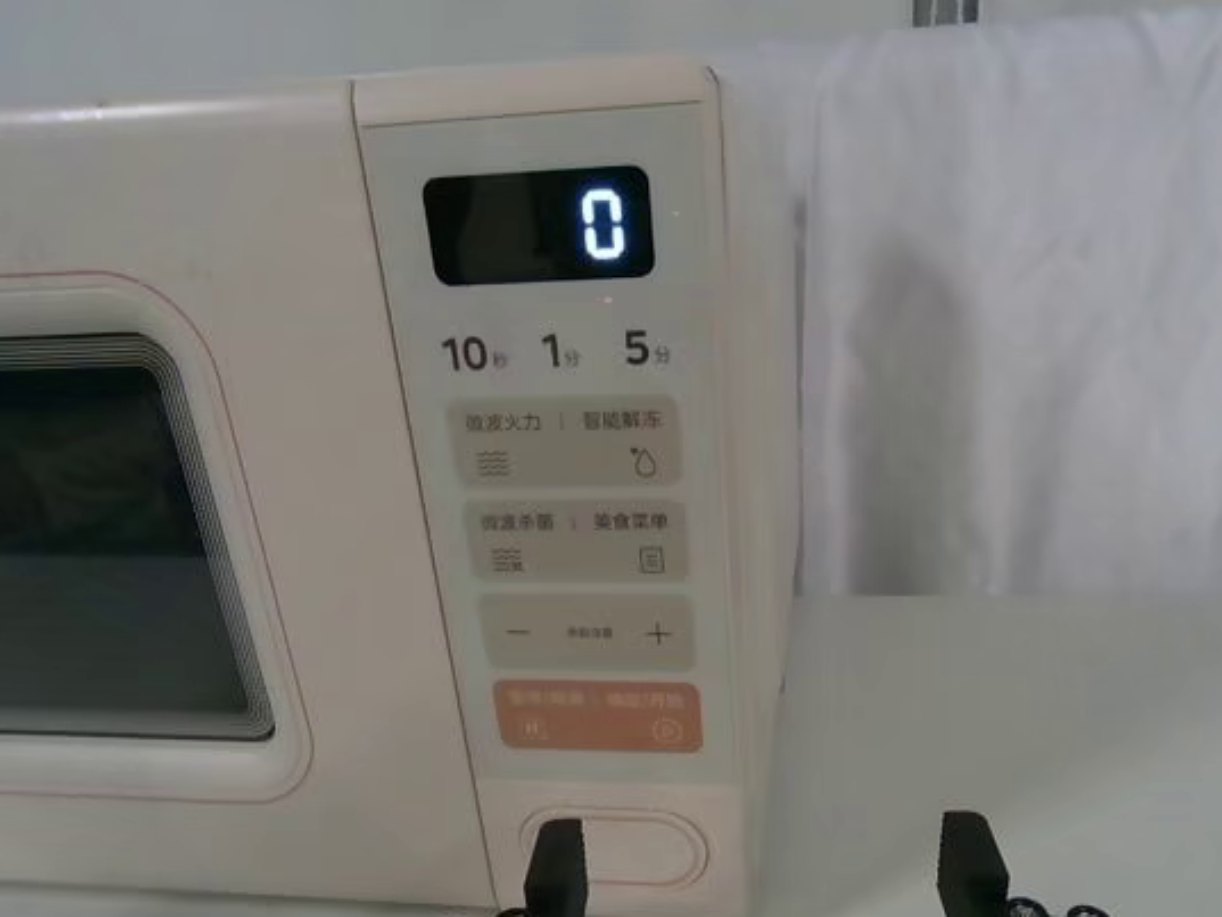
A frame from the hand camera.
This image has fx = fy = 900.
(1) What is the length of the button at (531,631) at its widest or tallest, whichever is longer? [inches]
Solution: 2.3 in
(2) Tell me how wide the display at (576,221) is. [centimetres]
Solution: 2.4 cm
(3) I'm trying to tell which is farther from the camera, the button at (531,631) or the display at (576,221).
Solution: The button
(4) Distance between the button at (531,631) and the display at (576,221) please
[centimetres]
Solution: 10.7 cm
